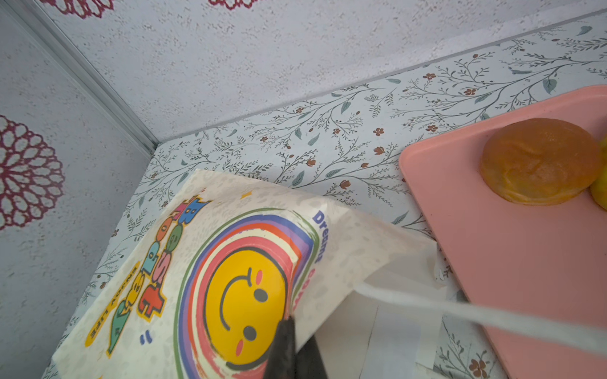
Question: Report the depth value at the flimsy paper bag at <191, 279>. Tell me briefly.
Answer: Depth: 0.146 m.

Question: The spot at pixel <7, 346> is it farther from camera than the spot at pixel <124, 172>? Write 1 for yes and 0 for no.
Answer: 0

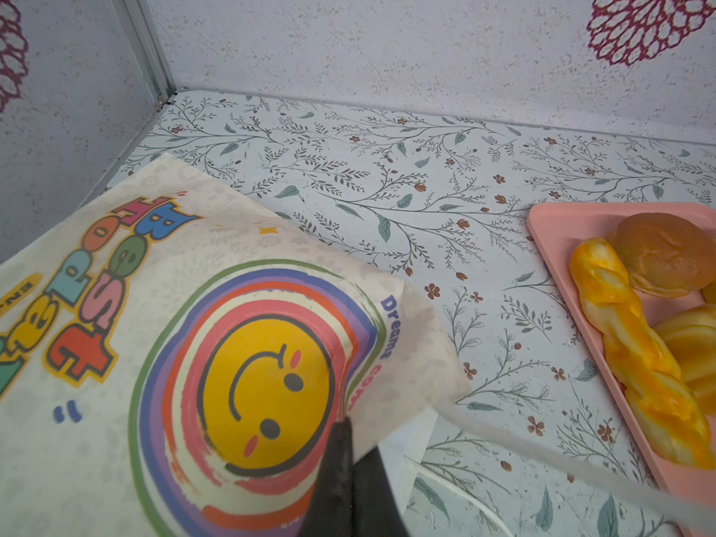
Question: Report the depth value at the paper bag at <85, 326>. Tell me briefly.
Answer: Depth: 0.150 m.

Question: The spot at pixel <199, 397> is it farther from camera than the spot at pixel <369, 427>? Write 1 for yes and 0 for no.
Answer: 1

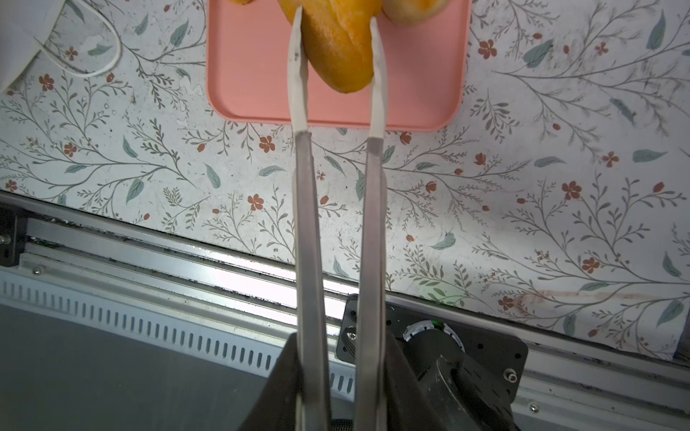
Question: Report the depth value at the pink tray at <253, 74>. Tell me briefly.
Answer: Depth: 0.265 m.

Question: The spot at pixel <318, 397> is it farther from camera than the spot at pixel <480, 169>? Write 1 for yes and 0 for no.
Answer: 0

